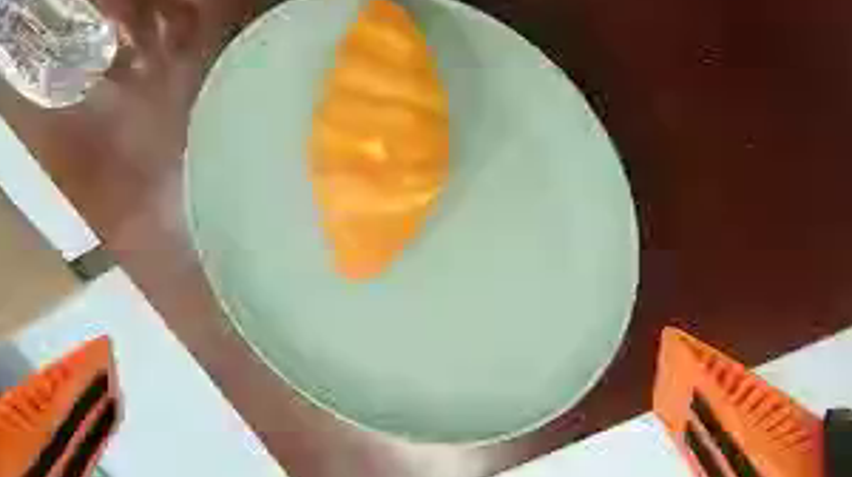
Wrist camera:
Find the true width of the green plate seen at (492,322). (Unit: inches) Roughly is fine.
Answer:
10 inches
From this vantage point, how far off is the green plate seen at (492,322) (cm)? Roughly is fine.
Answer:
36 centimetres
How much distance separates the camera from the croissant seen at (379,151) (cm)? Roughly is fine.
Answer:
32 centimetres
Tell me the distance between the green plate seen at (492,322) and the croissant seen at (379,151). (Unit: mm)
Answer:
117 millimetres
